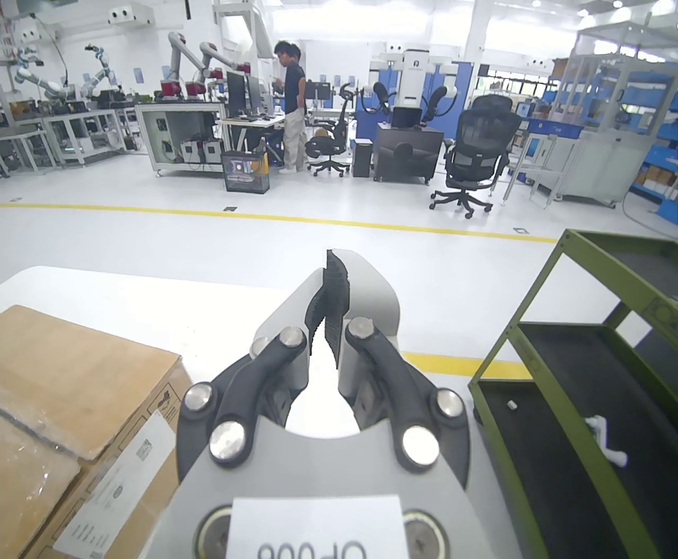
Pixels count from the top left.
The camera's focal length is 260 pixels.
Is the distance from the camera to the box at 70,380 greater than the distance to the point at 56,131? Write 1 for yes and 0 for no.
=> 0
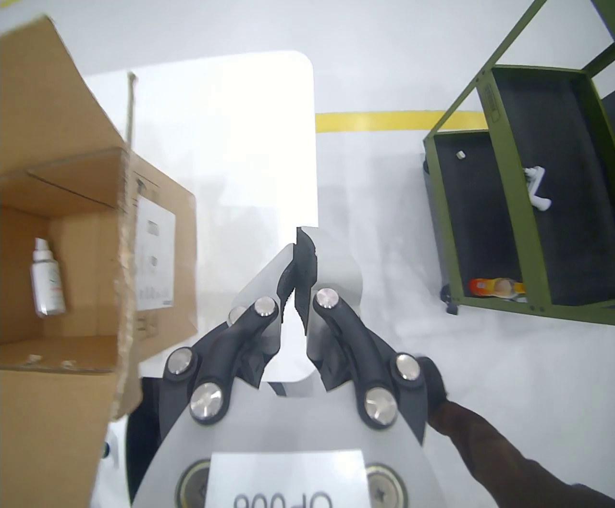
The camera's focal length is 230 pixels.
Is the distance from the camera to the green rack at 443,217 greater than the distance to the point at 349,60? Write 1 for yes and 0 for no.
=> 0
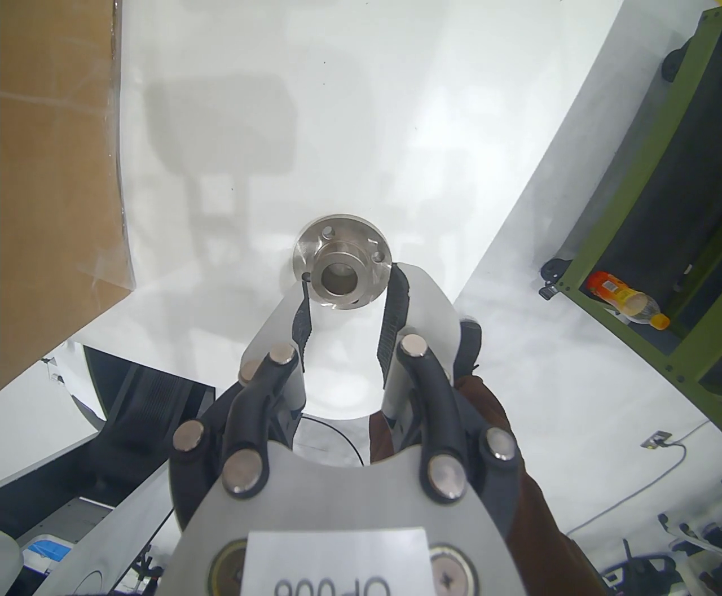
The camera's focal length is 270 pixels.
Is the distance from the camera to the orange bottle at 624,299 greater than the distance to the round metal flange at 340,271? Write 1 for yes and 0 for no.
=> 1
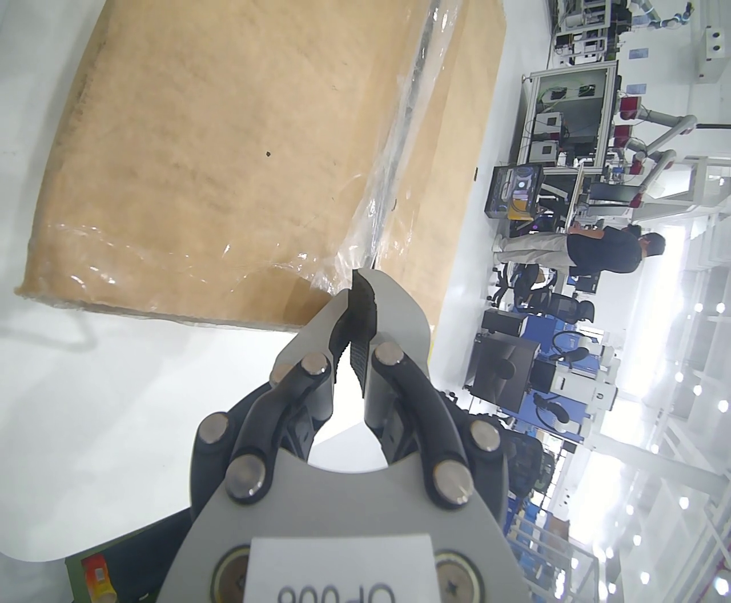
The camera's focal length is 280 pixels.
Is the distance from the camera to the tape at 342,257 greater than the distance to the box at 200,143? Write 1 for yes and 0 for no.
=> 1
